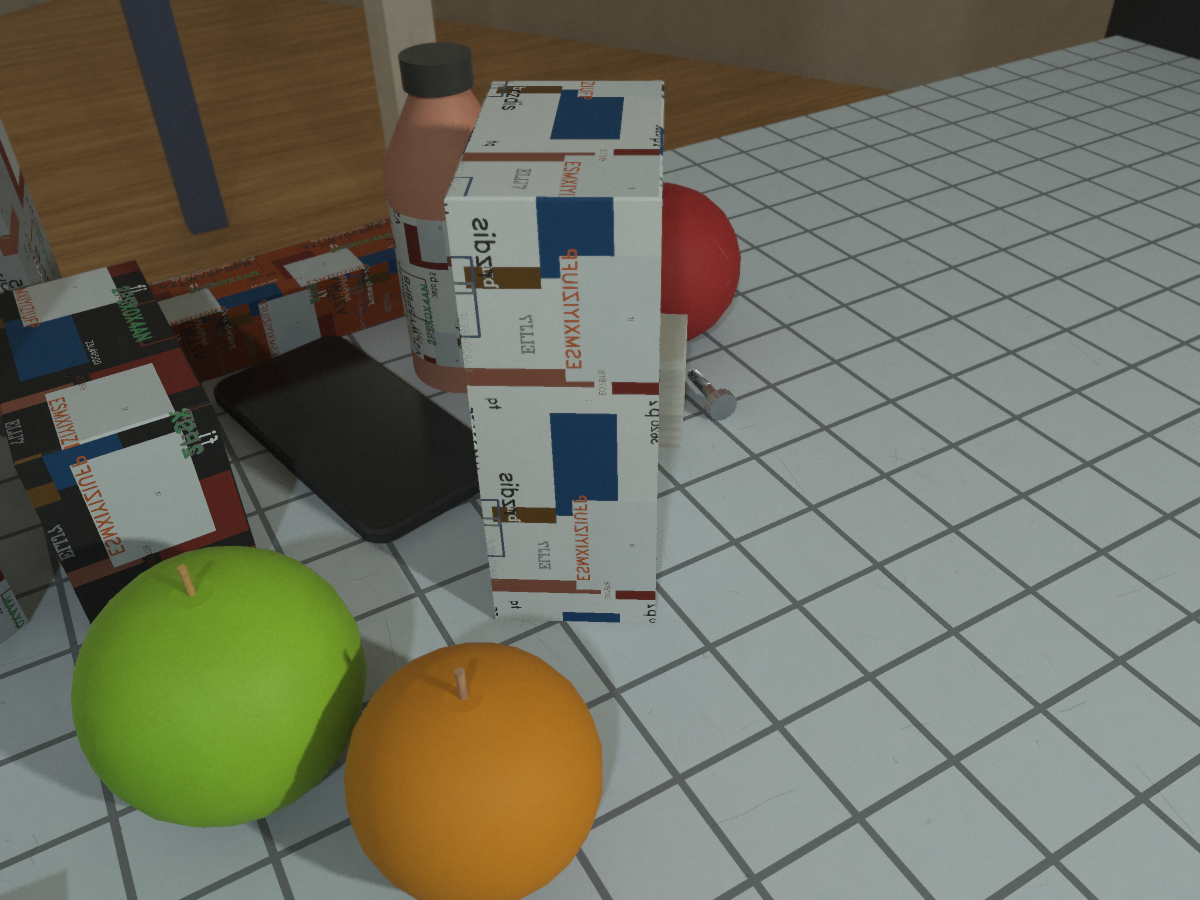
**Question:** Which of these two is further from the camera: the spot at <124, 550>, the phone located at <355, 436>?
**Answer:** The phone located at <355, 436>

**Question:** Give me the range from the camera to the box located at <283, 299>. Use centimeters.
**Answer:** 51.0 centimetres

**Question:** Is the bolt located at <715, 399> or the spot at <145, 145> the nearer one?
**Answer:** The bolt located at <715, 399>

